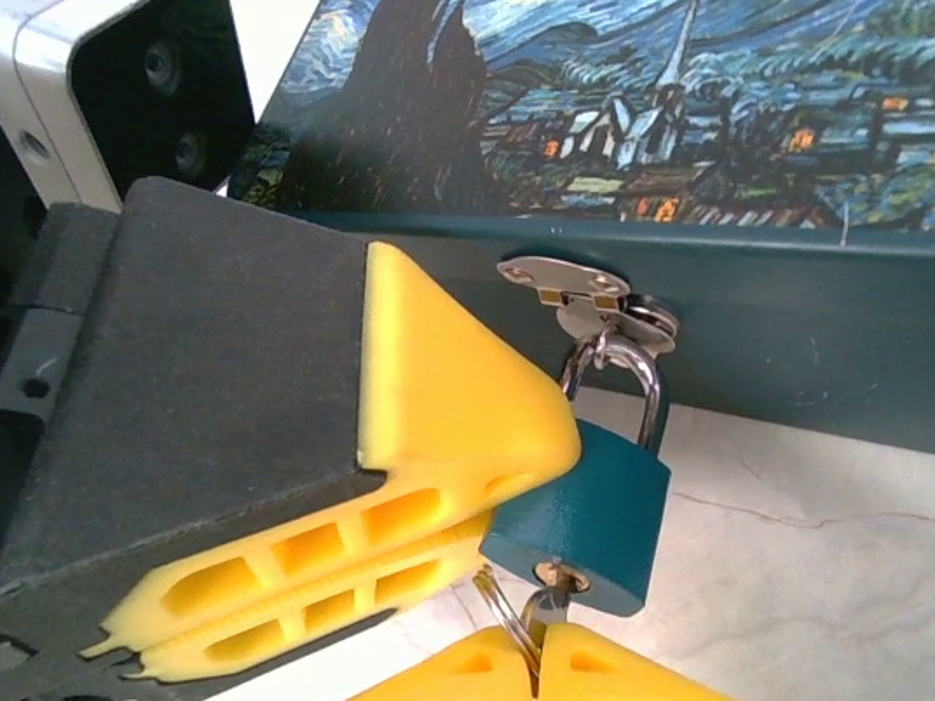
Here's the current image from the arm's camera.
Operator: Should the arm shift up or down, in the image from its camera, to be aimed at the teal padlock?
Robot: up
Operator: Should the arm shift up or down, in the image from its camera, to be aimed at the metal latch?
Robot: up
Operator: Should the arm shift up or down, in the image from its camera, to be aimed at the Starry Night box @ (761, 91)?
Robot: up
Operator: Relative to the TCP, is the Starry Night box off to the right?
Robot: yes
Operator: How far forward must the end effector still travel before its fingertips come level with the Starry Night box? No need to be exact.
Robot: 3 cm
